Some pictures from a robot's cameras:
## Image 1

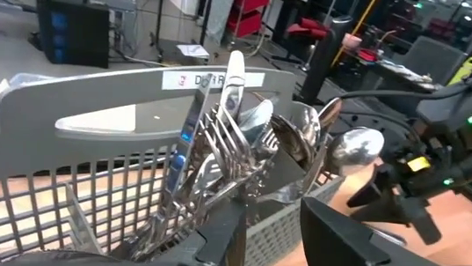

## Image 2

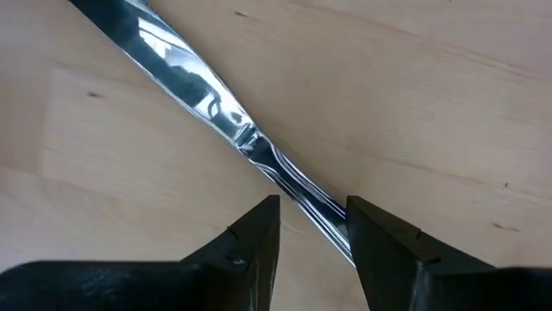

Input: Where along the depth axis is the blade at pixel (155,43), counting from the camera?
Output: 10.3 cm
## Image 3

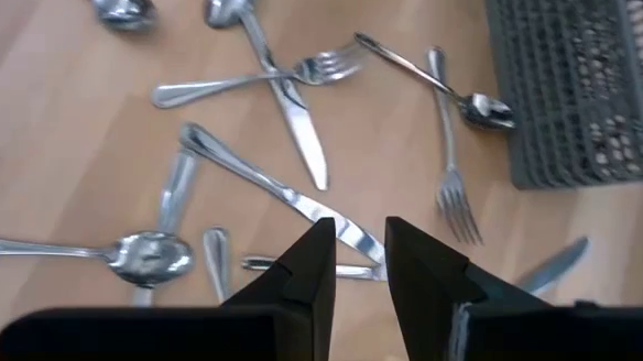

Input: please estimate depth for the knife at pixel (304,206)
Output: 30.3 cm
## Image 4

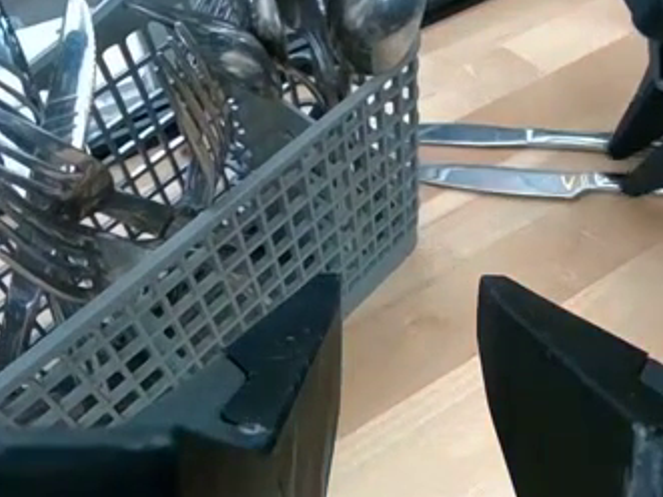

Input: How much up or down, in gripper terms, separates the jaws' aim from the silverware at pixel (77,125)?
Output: Up by 0.4 cm
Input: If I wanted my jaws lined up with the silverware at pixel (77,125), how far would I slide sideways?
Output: Left by 9.2 cm
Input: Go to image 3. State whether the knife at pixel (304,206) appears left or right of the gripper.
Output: Left
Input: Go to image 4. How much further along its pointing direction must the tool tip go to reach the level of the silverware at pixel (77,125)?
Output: 10.6 cm
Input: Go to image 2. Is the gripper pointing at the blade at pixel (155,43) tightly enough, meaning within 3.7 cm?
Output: No
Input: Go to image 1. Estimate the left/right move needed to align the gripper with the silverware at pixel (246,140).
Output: Left by 0.6 cm
